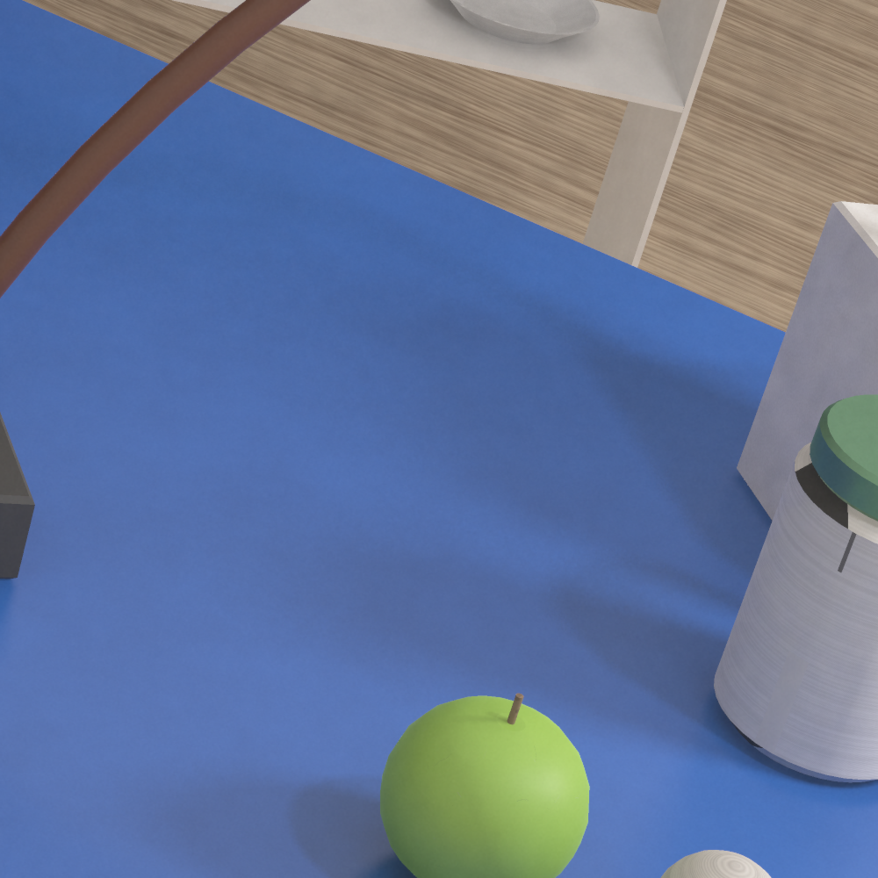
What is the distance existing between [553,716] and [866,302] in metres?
0.21

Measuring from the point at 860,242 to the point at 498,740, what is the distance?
0.32 meters

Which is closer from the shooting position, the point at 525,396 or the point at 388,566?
the point at 388,566

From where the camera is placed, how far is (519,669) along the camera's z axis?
1.16 meters

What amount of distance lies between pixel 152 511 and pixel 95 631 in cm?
8.4

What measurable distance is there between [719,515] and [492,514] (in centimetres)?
10.0

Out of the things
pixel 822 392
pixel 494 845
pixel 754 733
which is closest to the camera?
pixel 494 845

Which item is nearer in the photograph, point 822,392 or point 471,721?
point 471,721

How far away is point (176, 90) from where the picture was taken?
1.10 meters

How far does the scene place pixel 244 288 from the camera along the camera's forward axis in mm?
1352

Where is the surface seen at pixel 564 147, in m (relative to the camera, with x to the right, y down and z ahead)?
(0.129, -0.300, 3.433)

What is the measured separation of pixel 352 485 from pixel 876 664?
22.2cm

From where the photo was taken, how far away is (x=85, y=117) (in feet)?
4.75

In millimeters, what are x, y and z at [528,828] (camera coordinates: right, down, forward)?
(27, 118, 1009)

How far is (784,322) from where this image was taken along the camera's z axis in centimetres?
321.5

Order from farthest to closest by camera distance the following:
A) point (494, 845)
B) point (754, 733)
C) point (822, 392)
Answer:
point (822, 392) → point (754, 733) → point (494, 845)

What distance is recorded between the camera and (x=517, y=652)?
117.3 centimetres

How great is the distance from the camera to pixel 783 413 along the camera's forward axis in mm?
1295

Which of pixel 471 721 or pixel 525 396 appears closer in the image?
pixel 471 721

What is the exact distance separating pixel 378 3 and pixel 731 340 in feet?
4.71

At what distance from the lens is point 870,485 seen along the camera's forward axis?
1101mm

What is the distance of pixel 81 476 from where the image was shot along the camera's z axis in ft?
3.92

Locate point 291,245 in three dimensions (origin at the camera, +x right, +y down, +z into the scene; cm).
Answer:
(-6.2, -8.1, 139.6)
